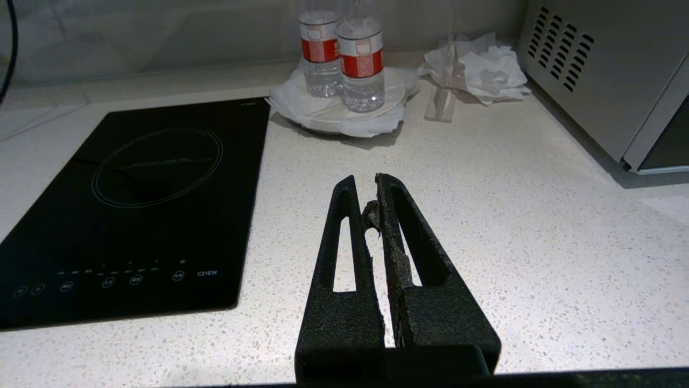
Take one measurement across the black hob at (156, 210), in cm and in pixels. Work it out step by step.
True span ≈ 30.6 cm
Edges: (16, 224), (253, 201)
Span in pixels = √((253 − 16)² + (224 − 201)²) = 238 px
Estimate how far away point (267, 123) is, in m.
0.575
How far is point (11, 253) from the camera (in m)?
0.405
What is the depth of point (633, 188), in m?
0.420
